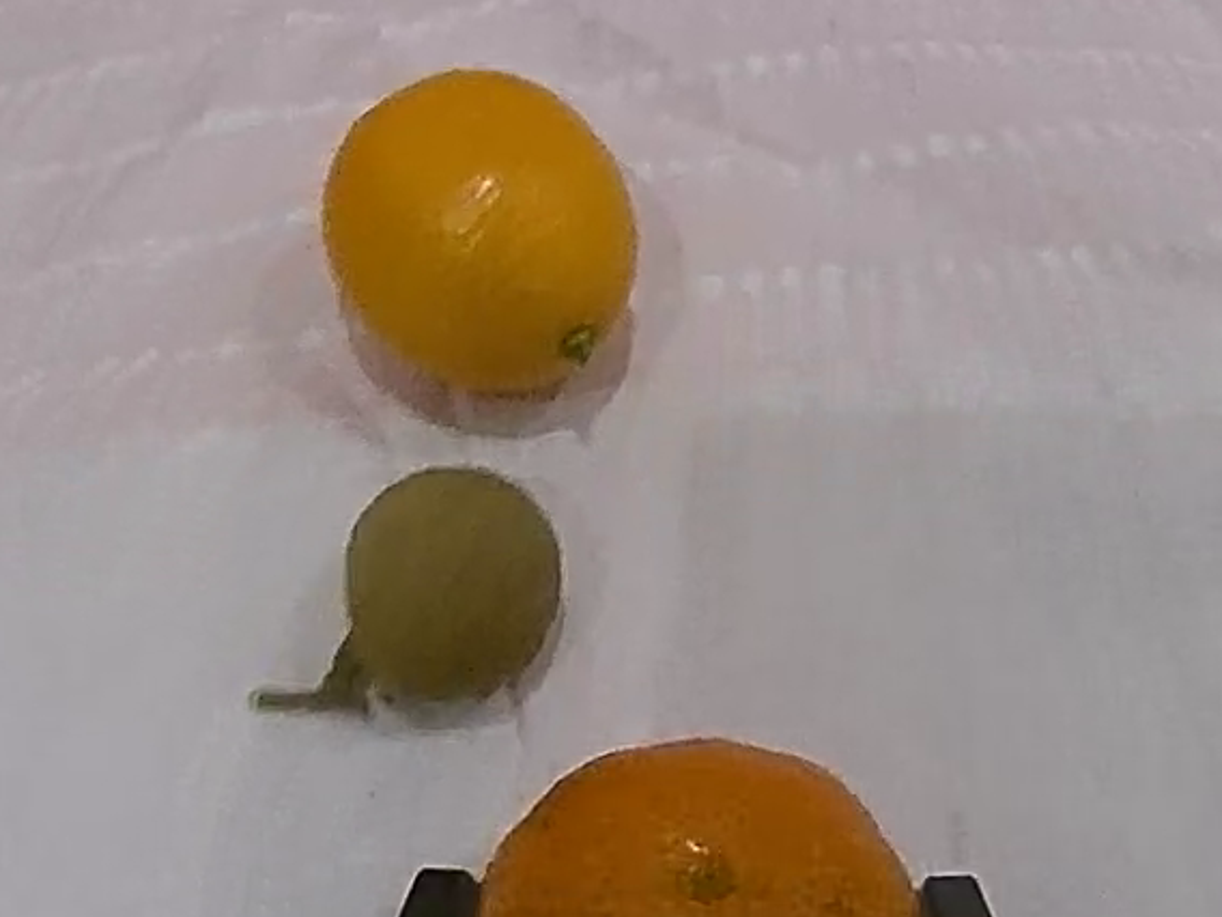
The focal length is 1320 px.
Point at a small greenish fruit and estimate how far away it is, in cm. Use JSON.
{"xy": [450, 558], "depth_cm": 13.2}
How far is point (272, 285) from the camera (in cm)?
16.7
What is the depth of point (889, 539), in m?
0.16
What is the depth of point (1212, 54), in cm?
20.2
